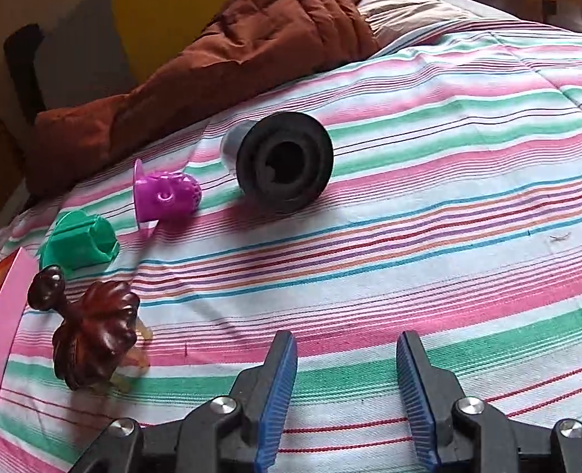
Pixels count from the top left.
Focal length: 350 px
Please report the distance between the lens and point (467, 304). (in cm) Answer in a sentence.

The distance between the lens and point (467, 304) is 12.6 centimetres.

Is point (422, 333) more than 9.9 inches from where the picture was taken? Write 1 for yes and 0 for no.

0

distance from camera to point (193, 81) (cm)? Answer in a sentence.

The range from the camera to point (193, 81) is 33.7 centimetres.

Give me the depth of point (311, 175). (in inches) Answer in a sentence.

In this image, the depth of point (311, 175) is roughly 7.9 inches.

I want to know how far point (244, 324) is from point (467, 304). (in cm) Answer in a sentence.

Measured point to point, point (244, 324) and point (467, 304) are 10.2 centimetres apart.

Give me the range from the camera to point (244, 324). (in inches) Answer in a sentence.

The distance from the camera to point (244, 324) is 6.3 inches.

